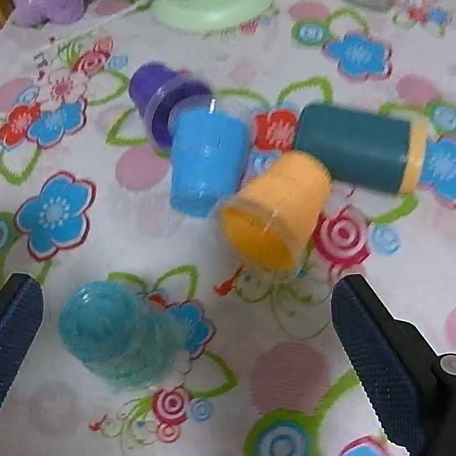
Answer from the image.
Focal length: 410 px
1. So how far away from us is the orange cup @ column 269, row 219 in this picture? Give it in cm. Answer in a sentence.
Relative to the camera, the orange cup @ column 269, row 219 sits at a depth of 25.9 centimeters.
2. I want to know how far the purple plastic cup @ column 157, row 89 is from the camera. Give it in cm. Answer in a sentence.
The purple plastic cup @ column 157, row 89 is at a depth of 36.2 centimeters.
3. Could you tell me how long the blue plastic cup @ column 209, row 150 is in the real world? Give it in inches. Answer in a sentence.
The span of the blue plastic cup @ column 209, row 150 along its longest direction is 3.7 inches.
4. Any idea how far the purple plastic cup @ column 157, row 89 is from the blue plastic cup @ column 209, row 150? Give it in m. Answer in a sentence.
A straight line from the purple plastic cup @ column 157, row 89 to the blue plastic cup @ column 209, row 150 would be 0.083 meters long.
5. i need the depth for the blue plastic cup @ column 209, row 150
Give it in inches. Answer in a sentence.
Along the camera's viewing axis, the blue plastic cup @ column 209, row 150 is 12.6 inches out.
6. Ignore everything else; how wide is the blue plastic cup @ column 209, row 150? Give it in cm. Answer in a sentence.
For the blue plastic cup @ column 209, row 150, the width is 6.1 centimeters.
